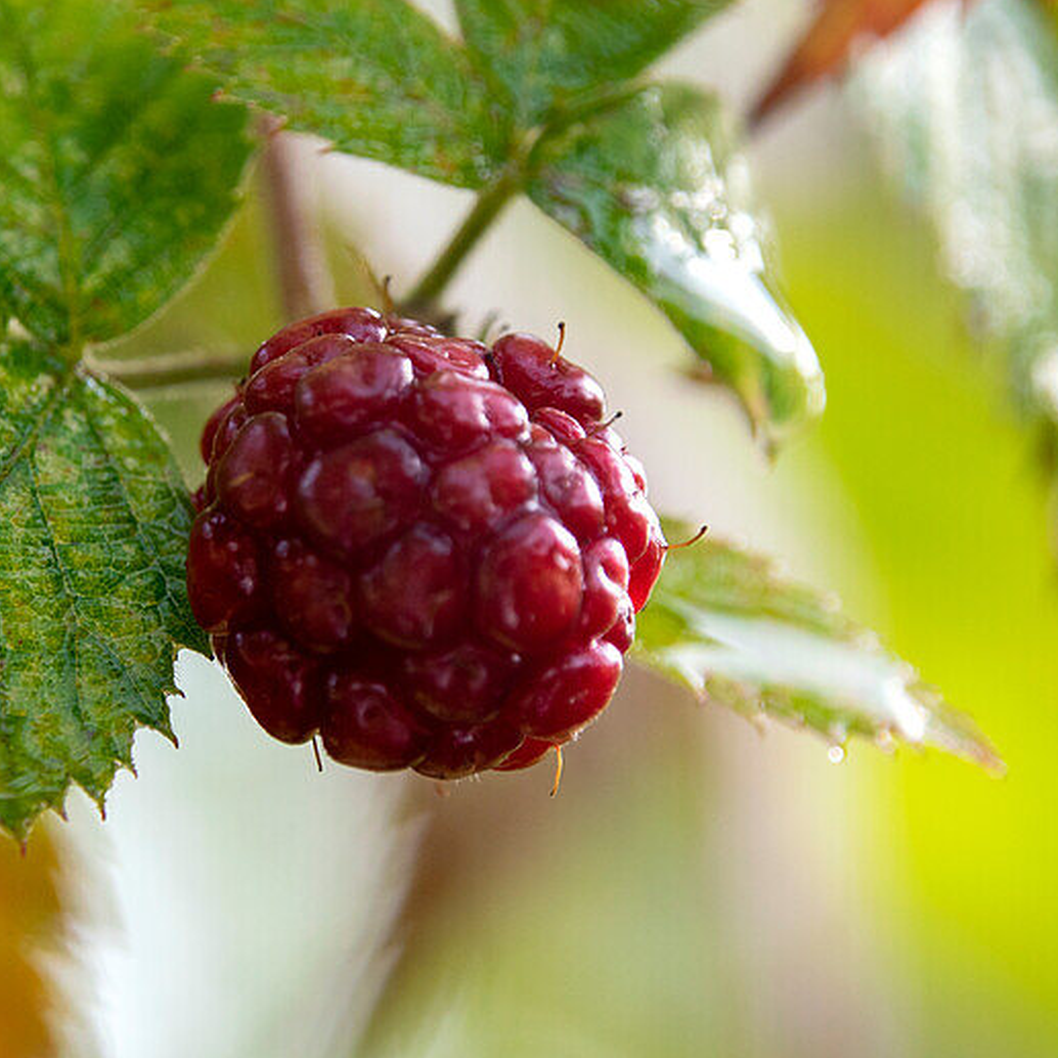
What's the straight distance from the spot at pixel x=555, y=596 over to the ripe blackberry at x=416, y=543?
0.5cm

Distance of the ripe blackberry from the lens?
8.0cm

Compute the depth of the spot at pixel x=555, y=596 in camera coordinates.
7.9cm

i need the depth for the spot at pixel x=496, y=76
9.5cm

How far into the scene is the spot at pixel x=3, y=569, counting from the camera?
8.2cm

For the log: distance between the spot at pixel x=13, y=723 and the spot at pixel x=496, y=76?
3.1cm

